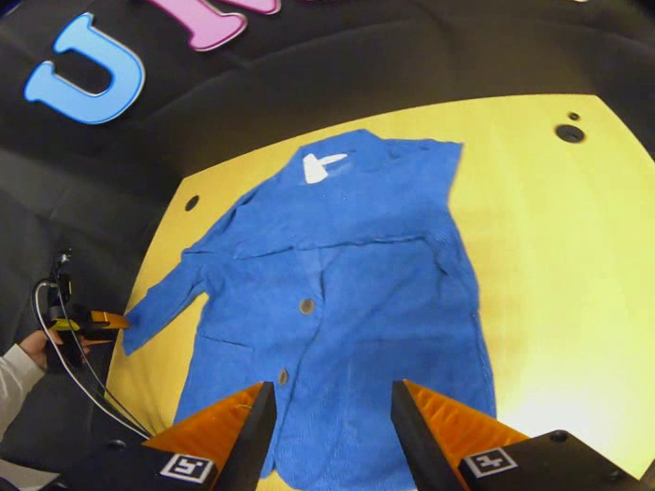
The image puts the point at [297, 302] at a depth of 0.408 m.
In camera coordinates, the point at [364, 485] has a depth of 0.220 m.
Relative to the camera, the point at [483, 400] sits at a depth of 0.233 m.
Depth comparison of the point at [455, 122] and the point at [329, 413]: the farther is the point at [455, 122].
Between the point at [504, 114] and the point at [430, 105], the nearer to the camera turns out to be the point at [504, 114].
The point at [297, 302] and the point at [364, 485] are 0.289 m apart.
